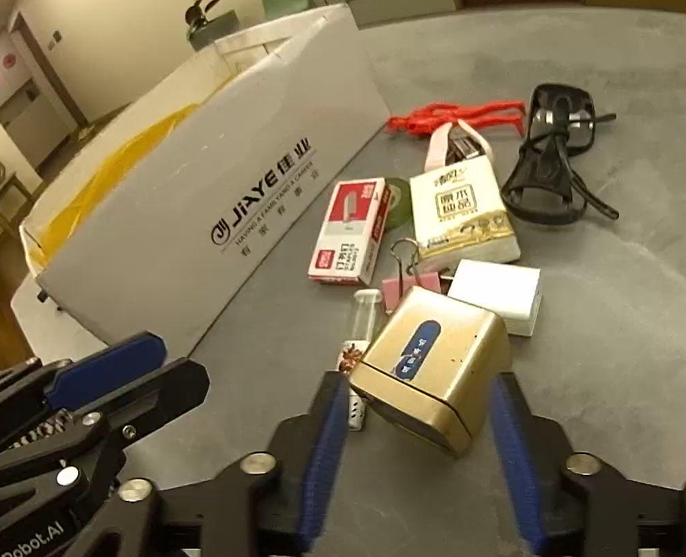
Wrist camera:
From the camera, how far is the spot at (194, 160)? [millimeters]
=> 205 millimeters from the camera.
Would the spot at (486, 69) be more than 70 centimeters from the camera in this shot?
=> no
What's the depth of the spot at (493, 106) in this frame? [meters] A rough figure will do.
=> 0.25 meters from the camera.
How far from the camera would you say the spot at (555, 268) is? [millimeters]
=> The camera is 170 millimeters from the spot at (555, 268).
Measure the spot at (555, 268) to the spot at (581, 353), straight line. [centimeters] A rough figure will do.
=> Approximately 4 centimeters.
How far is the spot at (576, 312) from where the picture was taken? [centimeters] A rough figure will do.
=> 15 centimeters from the camera.
